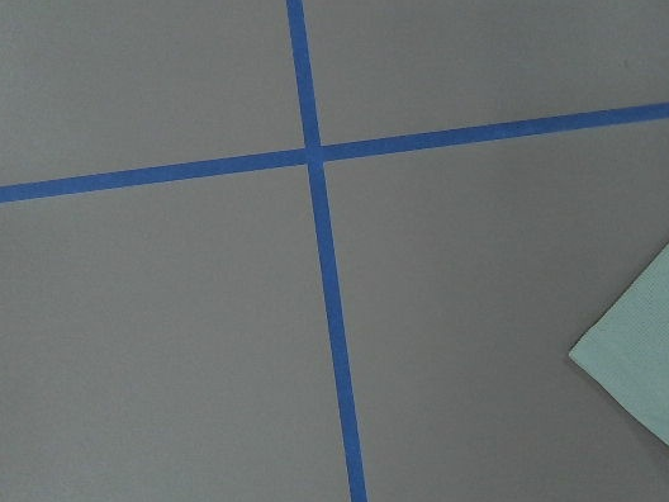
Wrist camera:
What depth does the camera see the spot at pixel (x=540, y=219) at? In inches, please. A rough figure will do. Write numbers in words.
Fifteen inches.

Find the distance between the spot at pixel (x=79, y=450) and the camera. In inches, please. A rough figure will do. Write numbers in words.
Fourteen inches.

Give me the range from the camera to the spot at pixel (x=364, y=459). In inches, please. A rough figure will do. Write numbers in words.
Fifteen inches.

What is the distance between the camera and the spot at pixel (x=539, y=6)? In inches, please. A rough figure will do. Write numbers in words.
Fifteen inches.

